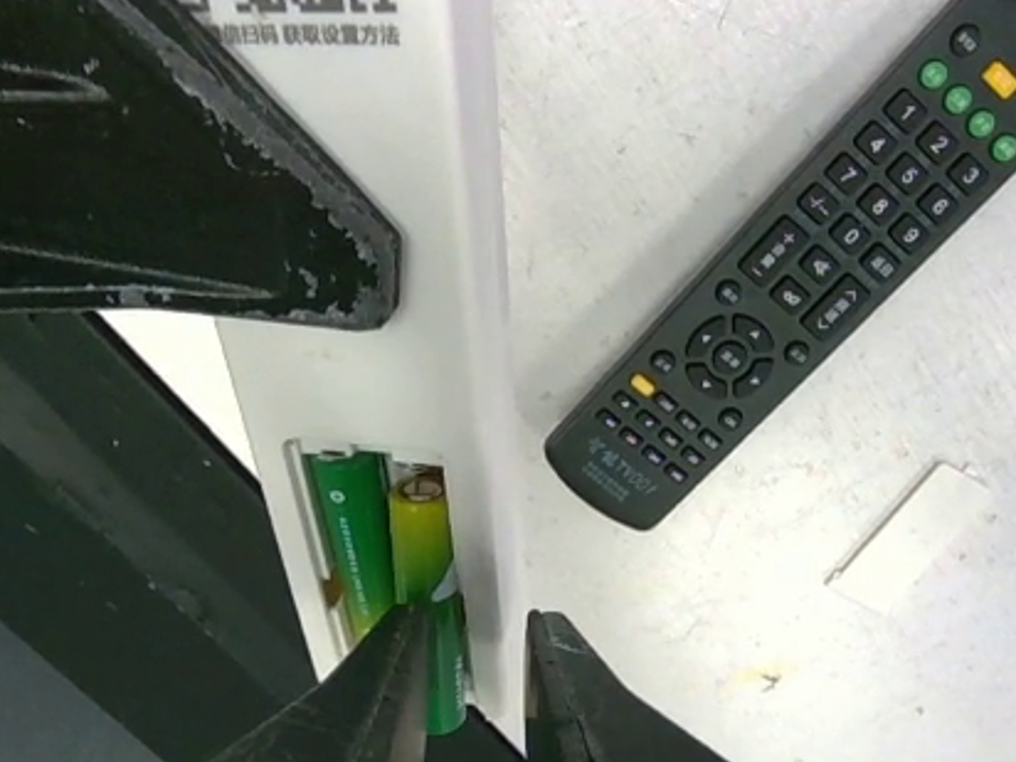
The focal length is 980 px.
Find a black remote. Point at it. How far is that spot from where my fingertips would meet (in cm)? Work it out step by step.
Where the fingertips would meet: at (473, 622), depth ≈ 14.9 cm
Black remote: at (982, 90), depth ≈ 26.0 cm
Ahead = object depth − fingertip depth = 26.0 − 14.9 = 11.1 cm
Right of the fingertips ≈ 13.5 cm
Down from the fingertips ≈ -13.0 cm
Total distance = √(ahead² + right² + down²) = √(11.1² + 13.5² + (-13.0)²) = 21.8 cm
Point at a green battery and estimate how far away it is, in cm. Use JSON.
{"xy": [346, 479], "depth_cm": 13.7}
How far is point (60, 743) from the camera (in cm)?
43.6
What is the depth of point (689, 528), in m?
0.354
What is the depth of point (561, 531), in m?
0.359
